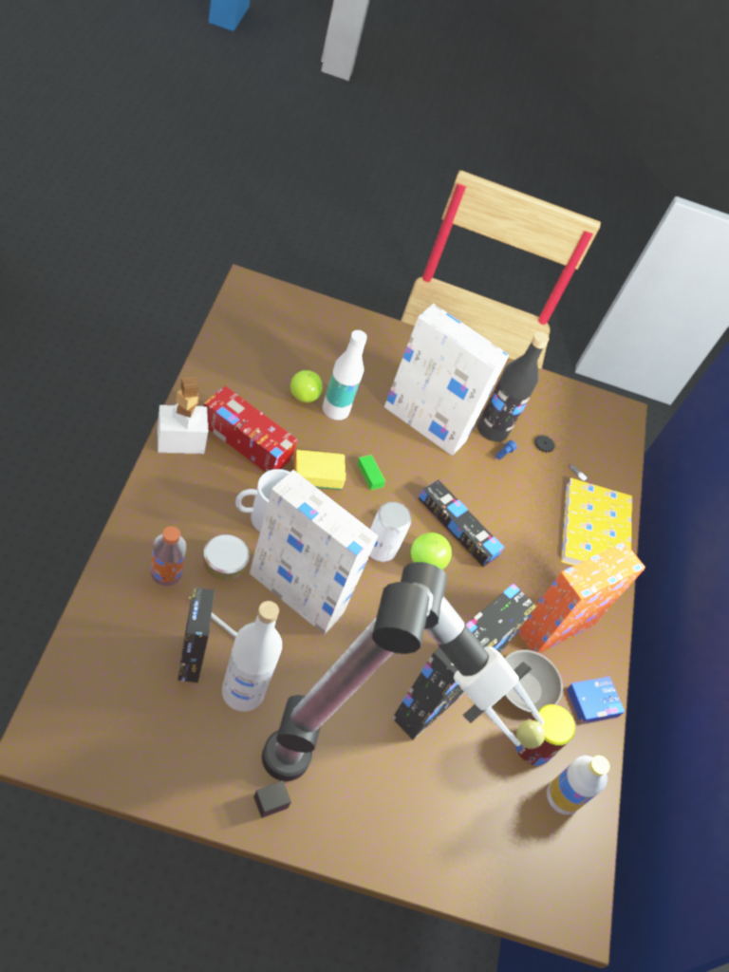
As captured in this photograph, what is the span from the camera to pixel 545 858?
1.71m

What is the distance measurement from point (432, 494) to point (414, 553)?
16.2cm

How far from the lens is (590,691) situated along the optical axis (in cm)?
189.2

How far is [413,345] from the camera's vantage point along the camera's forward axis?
2.06 metres

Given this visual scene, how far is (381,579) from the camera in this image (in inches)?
77.29

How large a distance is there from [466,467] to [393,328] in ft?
1.37

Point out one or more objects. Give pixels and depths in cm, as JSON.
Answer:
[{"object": "bottle", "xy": [345, 379], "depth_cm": 207.0}]

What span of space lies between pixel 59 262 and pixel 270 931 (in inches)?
88.48

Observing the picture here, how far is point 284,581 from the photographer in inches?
72.39

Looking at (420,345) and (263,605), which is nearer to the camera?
(263,605)

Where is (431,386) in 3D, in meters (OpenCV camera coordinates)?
(0.140, -0.208, 2.099)

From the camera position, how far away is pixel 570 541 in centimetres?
209.6

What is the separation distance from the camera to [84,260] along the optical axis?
135.21 inches

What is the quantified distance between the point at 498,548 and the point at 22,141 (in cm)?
267.9

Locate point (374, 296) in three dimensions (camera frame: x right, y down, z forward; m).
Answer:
(0.036, -0.693, 3.661)

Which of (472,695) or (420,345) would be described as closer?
(472,695)

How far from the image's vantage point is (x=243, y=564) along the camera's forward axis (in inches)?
73.70

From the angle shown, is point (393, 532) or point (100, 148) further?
point (100, 148)
